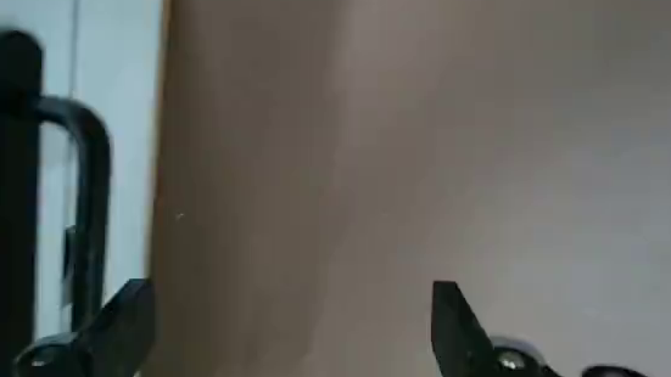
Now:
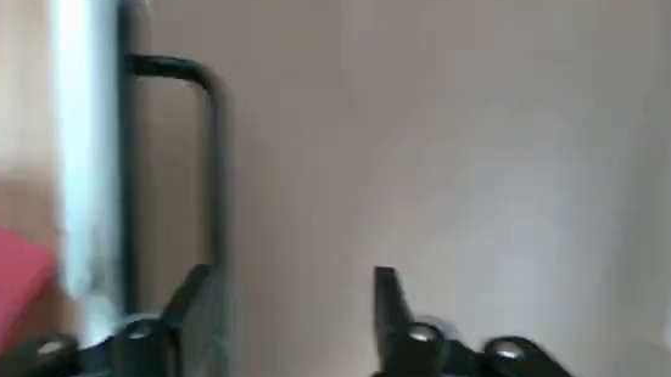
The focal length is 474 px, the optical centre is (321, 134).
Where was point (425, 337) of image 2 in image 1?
on the gripper
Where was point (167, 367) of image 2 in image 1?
on the gripper
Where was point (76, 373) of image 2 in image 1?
on the gripper
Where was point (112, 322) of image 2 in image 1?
moved
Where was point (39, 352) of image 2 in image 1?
on the gripper
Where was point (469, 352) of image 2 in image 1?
on the gripper
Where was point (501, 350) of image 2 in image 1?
on the gripper
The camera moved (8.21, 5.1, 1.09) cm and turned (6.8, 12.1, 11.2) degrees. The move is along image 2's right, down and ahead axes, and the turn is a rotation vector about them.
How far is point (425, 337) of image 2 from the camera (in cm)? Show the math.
Match in image 1: it moves with the camera, so can't triangulate
Depth ≈ 10.3 cm
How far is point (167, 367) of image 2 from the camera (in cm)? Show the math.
Match in image 1: it moves with the camera, so can't triangulate
Depth ≈ 10.2 cm
